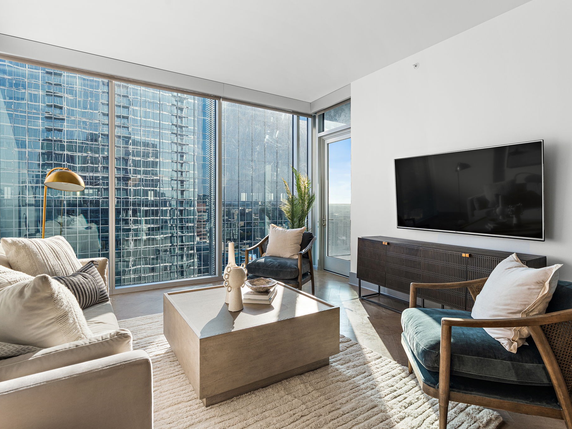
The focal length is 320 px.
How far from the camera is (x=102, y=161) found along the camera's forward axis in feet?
12.7

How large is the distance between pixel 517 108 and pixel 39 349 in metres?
3.56

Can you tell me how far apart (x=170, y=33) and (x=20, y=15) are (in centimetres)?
132

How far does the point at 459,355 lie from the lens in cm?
143

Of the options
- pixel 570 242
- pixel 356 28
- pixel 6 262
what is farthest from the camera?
pixel 356 28

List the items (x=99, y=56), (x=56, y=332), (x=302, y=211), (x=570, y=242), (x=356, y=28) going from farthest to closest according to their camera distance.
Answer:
(x=302, y=211)
(x=99, y=56)
(x=356, y=28)
(x=570, y=242)
(x=56, y=332)

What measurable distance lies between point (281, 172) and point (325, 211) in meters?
0.97

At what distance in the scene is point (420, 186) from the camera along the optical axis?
135 inches

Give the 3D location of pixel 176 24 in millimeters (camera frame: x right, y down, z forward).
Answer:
(-1053, -1818, 3032)

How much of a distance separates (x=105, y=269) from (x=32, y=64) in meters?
2.62

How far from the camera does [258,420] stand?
1610 mm

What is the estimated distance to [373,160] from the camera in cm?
407

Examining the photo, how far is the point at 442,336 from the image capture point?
1.42 meters

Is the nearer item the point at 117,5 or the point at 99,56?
the point at 117,5

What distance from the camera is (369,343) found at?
2.51 metres

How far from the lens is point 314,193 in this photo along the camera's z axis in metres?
5.30

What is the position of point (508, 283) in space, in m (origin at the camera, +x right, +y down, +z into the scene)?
(1.10, 0.35, 1.56)

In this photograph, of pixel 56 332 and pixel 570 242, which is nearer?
pixel 56 332

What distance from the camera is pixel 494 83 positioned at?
113 inches

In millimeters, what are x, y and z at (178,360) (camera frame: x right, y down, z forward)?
(-697, 947, 2054)

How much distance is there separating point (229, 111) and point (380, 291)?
3290 millimetres

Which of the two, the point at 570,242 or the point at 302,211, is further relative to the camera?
the point at 302,211

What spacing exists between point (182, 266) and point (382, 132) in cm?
321
